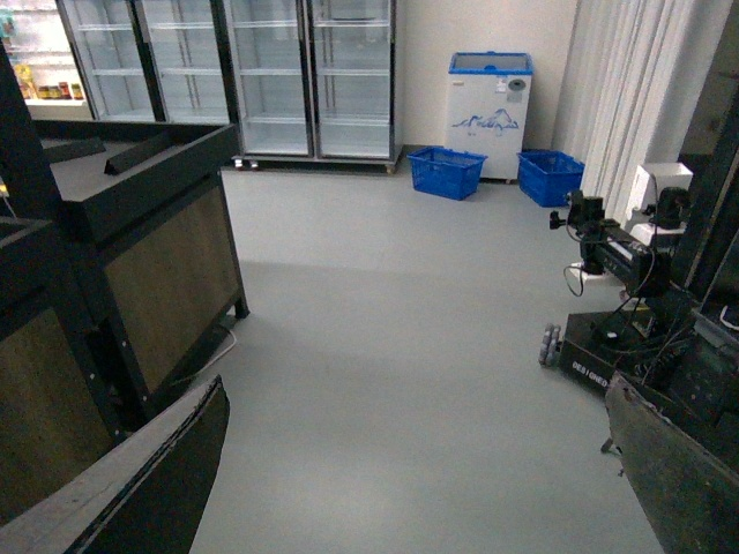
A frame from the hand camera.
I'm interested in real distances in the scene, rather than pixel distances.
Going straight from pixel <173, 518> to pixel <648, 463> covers 0.086 metres.
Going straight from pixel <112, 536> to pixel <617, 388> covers 0.096 metres.
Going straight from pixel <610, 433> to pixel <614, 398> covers 0.007 metres.
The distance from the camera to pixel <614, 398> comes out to 0.095 metres.
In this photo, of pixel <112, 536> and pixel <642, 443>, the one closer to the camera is pixel <112, 536>.
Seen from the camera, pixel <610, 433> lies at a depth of 0.094 metres.
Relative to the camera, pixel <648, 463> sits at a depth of 0.084 metres.
